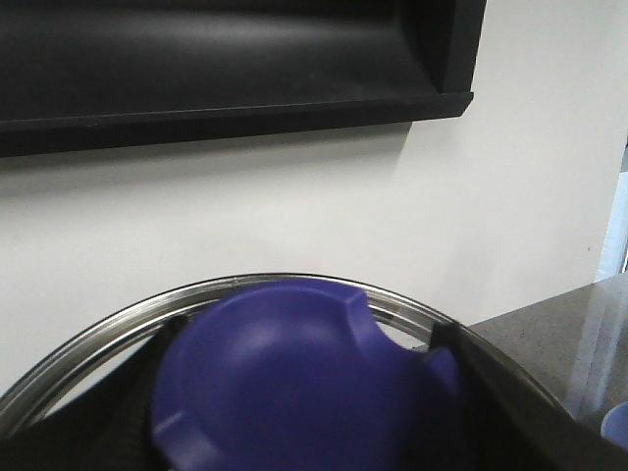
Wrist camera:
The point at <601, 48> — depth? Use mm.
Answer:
605
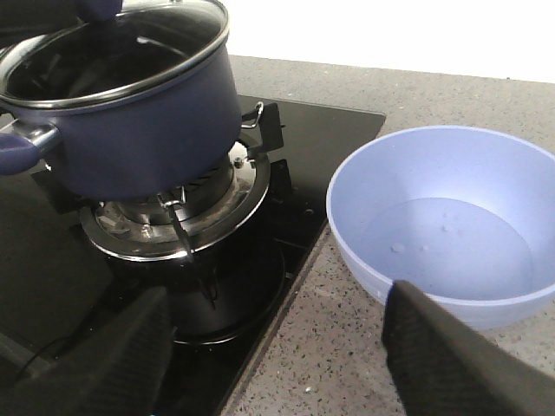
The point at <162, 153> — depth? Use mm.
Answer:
285
